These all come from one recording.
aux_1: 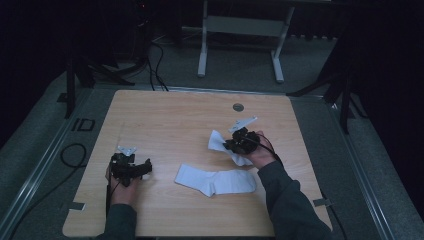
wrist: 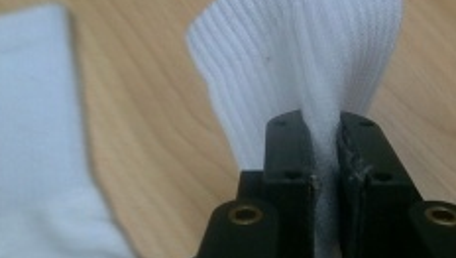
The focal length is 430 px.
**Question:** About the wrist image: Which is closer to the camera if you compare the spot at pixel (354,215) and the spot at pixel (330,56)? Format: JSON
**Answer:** {"value": "spot at pixel (354,215)"}

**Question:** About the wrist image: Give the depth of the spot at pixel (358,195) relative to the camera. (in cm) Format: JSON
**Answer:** {"value_cm": 8}

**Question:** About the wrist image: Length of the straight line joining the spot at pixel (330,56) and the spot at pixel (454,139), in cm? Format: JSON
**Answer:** {"value_cm": 11}

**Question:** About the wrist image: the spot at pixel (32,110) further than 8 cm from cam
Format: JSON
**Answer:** {"value": true}

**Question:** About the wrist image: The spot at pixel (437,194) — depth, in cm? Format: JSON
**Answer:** {"value_cm": 18}

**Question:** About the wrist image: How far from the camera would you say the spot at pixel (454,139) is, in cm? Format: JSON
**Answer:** {"value_cm": 19}

